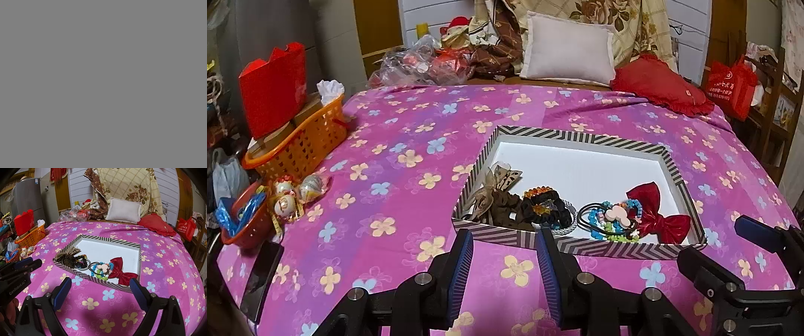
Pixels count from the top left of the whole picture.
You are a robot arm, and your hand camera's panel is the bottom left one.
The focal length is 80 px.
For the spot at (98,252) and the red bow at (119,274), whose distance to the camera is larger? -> spot at (98,252)
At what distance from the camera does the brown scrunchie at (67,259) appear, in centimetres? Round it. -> 30
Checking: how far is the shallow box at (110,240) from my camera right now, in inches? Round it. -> 15
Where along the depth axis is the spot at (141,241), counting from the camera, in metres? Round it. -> 0.42
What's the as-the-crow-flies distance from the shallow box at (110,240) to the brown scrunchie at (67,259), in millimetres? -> 217
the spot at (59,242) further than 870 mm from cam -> No
